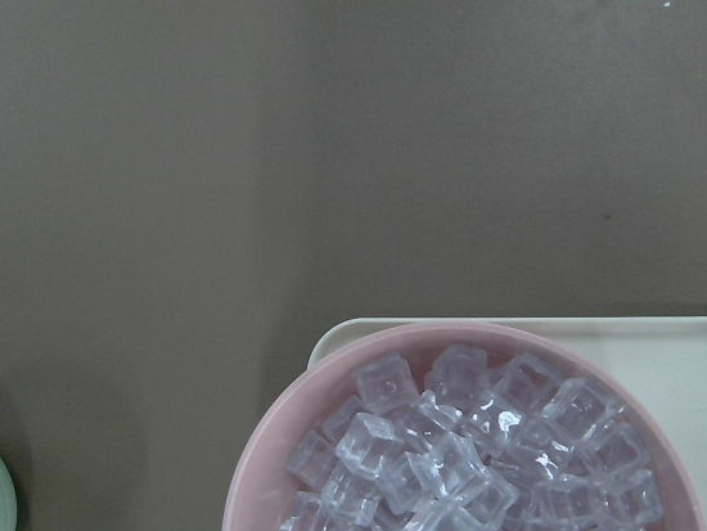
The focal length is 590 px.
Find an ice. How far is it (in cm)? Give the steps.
Location: (372, 442)
Edges: (354, 472), (386, 419)
Span in the image = sqrt((386 - 354)**2 + (472 - 419)**2) = 62 px
Actual span ~ 2.9 cm
Distance from the camera = focal length * actual span / span in the image = 590 * 2.9 / 62 = 27.6 cm
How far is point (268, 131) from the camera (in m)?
0.369
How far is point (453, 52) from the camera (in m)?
0.351
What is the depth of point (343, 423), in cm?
29.0
